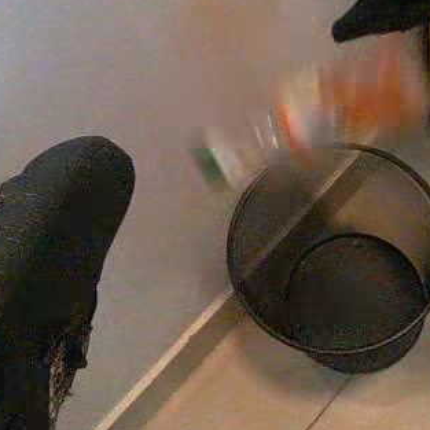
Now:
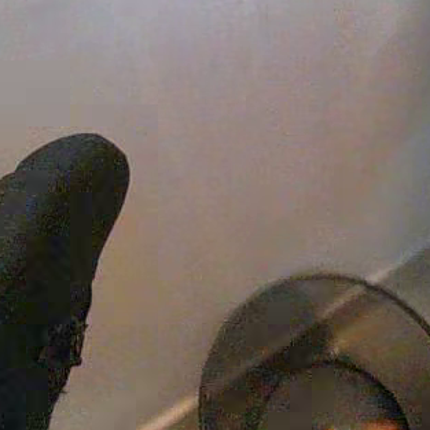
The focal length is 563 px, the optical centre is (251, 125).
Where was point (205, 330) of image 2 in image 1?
[219, 218]
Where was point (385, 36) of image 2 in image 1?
out of view
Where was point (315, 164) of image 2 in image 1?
[272, 45]
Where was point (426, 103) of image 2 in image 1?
out of view
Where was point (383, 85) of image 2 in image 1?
out of view
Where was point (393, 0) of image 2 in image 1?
out of view
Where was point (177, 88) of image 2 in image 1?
out of view
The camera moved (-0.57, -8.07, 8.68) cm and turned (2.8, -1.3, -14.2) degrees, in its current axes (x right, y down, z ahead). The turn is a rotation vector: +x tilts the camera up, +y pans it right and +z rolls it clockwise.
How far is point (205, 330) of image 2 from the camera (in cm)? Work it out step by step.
Same point in image 1: (219, 218)
Lens distortion: small
Corrected for the turn = (219, 218) rotated by (-2.8, 1.3, 14.2) degrees = (206, 237)
Disparity in y = 237 - 330 = -93 px
Pixels from centre = 237 - 125 = 112 px
Depth = (focal length * move down - pixels from centre * move ahead) / disparity = (563 * (-8.07) - 112 * 8.68) / (-93) = (-4543.41 - 972.16) / (-93) = -5515.57 / (-93) = 59.3 cm
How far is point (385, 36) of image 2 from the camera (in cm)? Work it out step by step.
Same point in image 1: out of view, so can't triangulate
Depth by eye ≈ 44.4 cm
